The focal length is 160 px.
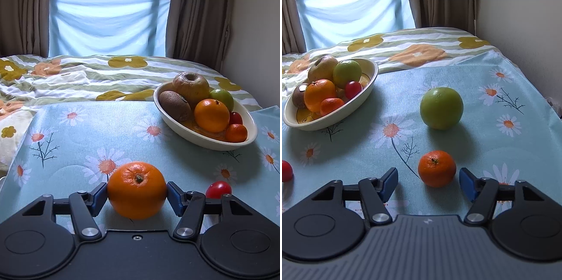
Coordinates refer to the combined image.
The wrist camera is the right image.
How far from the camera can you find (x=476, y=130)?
0.198m

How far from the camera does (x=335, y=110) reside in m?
0.187

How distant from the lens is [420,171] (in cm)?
14.9

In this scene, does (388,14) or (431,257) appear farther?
(388,14)

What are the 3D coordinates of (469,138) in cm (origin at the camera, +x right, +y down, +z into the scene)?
(5.8, -0.1, 19.1)

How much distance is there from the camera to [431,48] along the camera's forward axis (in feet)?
2.458

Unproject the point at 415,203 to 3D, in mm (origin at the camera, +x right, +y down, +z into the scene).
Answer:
(-7, 62, 149)

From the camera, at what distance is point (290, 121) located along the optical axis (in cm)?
20.2

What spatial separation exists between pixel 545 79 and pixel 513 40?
343 mm

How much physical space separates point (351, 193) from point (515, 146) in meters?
0.185

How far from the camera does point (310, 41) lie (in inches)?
43.32

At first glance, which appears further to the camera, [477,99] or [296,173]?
[477,99]

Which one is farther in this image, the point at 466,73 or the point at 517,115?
the point at 466,73

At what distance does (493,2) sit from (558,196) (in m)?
1.223

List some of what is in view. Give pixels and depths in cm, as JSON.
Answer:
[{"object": "oval cream ceramic bowl", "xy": [360, 97], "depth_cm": 20.9}, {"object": "small orange mandarin", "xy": [436, 168], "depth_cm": 14.1}]

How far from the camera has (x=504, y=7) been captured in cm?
65.0

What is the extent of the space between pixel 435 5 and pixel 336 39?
0.974 meters

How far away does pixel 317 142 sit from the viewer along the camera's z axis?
204mm
